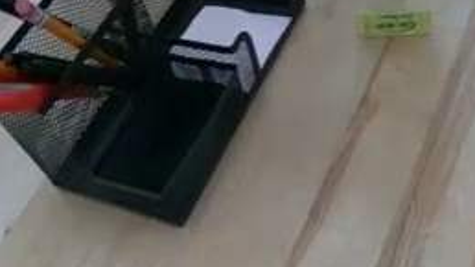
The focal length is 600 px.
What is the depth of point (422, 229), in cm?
33.1
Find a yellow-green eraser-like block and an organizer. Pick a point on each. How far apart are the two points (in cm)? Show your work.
Yellow-green eraser-like block: pixel (383, 24), depth ~ 41.9 cm
Organizer: pixel (129, 144), depth ~ 40.3 cm
Offset in the image plane ~ 19.6 cm
Depth offset = 41.9 - 40.3 = 1.6 cm
Total distance = sqrt(offset in the image plane**2 + depth offset**2) = sqrt(19.6**2 + 1.6**2) = 19.7 cm
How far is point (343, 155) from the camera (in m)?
0.370
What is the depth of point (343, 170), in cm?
36.4
